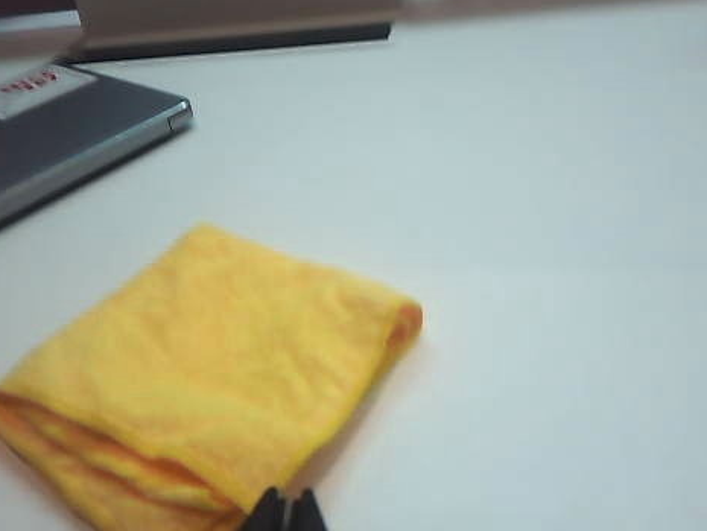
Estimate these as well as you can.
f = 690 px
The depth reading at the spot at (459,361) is 30.3 cm.
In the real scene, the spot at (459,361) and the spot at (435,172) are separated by 16.4 cm, point to point.
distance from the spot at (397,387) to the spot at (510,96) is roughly 28.5 cm
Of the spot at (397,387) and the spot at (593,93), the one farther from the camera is the spot at (593,93).
